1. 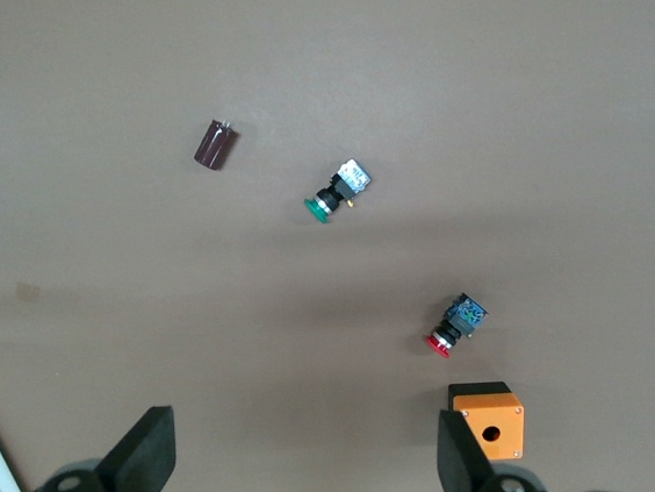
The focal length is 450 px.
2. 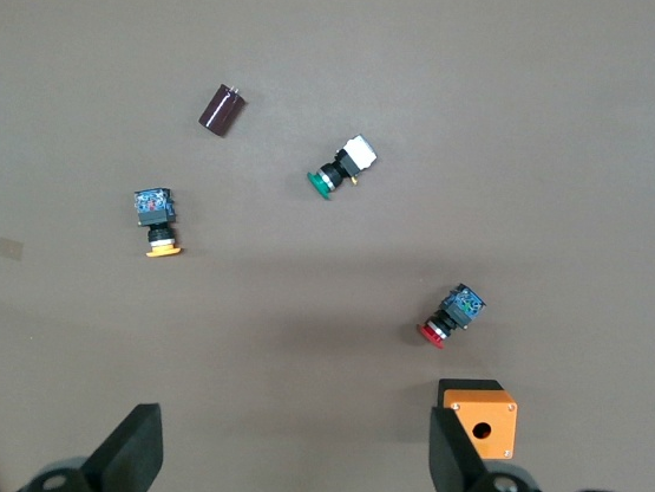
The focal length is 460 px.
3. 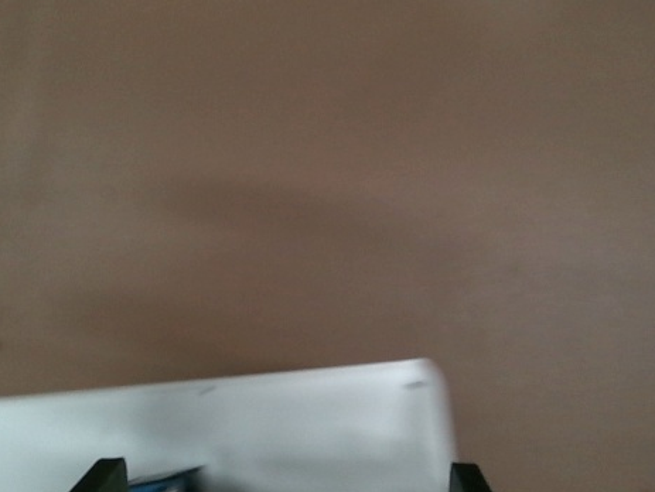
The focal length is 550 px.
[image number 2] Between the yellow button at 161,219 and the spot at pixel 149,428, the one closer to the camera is the spot at pixel 149,428.
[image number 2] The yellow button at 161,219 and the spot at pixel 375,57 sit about 0.310 m from each other.
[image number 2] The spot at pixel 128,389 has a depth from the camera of 0.591 m.
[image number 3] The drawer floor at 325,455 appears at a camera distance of 0.219 m.
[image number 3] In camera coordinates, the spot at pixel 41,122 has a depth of 0.510 m.
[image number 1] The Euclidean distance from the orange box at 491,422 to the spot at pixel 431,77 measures 0.414 m.
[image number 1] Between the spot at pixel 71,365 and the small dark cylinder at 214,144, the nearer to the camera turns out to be the small dark cylinder at 214,144.
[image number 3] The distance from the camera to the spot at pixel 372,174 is 0.449 m.
